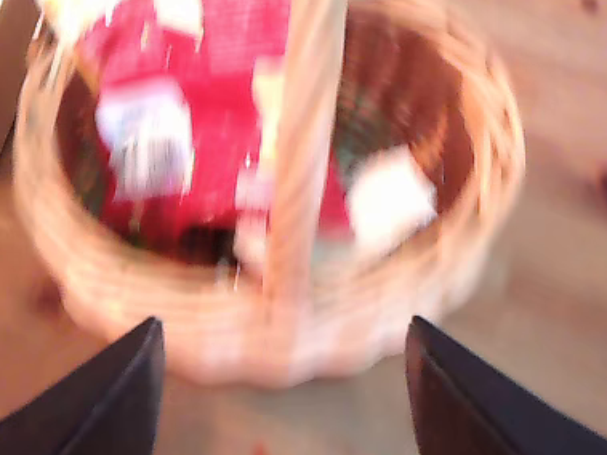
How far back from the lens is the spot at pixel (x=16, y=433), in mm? It's 90 millimetres away.
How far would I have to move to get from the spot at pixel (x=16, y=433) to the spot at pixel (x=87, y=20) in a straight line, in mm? Around 235 millimetres, point to point.
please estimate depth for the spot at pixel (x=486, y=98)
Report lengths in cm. About 31.4 centimetres.
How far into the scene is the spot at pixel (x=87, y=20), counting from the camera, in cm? Close to 29.0 centimetres.
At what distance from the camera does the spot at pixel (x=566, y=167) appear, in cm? Maybe 44.5 centimetres.
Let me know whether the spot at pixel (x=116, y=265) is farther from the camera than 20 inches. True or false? false
